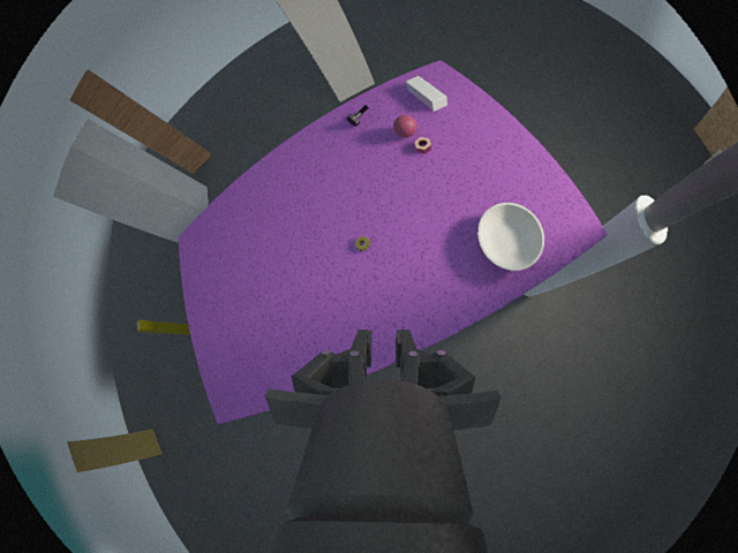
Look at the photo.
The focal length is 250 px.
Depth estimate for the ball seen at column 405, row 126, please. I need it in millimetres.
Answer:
372 mm.
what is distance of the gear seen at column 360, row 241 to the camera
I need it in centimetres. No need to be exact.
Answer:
39 cm.
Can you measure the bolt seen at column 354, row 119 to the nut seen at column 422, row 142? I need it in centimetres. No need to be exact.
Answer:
14 cm.
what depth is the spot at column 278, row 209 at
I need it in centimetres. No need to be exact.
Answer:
46 cm.
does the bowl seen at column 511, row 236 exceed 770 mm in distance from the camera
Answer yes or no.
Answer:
No.
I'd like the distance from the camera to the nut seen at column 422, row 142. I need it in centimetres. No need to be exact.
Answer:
39 cm.
